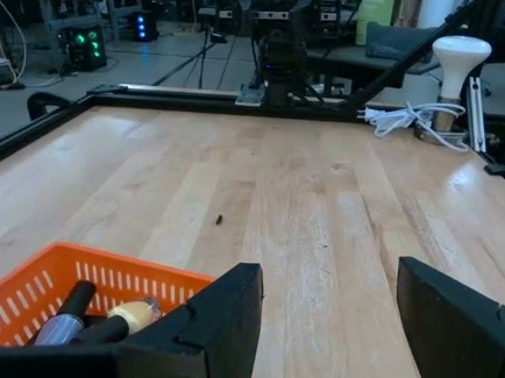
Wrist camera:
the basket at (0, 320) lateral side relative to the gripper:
Left
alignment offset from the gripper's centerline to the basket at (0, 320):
19.6 cm left / 9.4 cm down
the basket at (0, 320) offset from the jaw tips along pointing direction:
9.9 cm
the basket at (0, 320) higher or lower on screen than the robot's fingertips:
Lower
